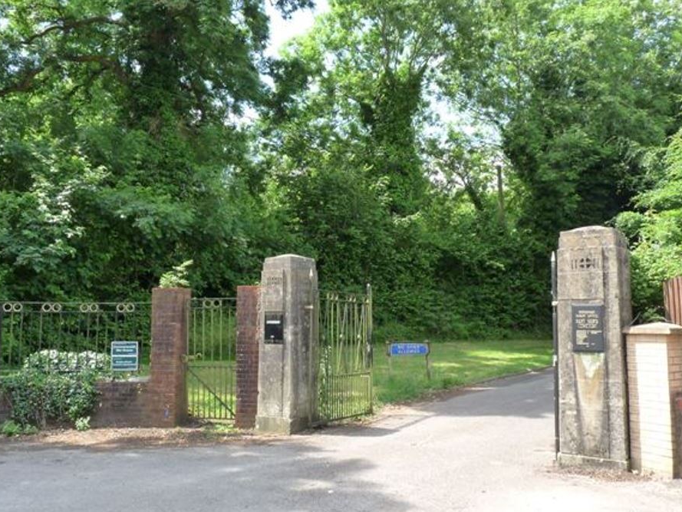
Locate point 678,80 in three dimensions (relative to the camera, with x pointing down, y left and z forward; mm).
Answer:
(-7925, -15294, 30503)

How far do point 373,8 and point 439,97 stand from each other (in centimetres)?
591

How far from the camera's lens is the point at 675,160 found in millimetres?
22425

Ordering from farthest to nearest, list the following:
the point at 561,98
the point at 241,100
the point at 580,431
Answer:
the point at 561,98
the point at 241,100
the point at 580,431

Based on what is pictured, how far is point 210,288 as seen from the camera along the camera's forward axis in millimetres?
22459

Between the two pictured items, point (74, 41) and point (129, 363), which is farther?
point (74, 41)

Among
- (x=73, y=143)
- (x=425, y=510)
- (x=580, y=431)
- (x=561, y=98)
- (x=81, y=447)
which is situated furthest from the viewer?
(x=561, y=98)

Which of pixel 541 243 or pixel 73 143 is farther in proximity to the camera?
pixel 541 243

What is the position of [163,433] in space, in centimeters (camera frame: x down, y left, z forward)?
(264, 265, 1015)

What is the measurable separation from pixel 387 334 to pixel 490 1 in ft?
52.5

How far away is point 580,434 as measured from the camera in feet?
25.3

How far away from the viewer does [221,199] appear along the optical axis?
1984 cm

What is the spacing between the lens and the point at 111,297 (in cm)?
1909

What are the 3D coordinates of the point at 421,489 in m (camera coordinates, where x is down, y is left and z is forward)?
(2.40, -0.83, 6.96)

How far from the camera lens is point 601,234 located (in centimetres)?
768

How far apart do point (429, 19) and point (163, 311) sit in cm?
2395

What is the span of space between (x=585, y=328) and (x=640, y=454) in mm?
1456

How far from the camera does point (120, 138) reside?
19.0m

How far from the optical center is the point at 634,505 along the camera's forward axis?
631 cm

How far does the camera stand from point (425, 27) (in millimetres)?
30913

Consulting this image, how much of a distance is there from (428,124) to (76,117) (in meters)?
19.4

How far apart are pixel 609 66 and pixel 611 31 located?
1.64m
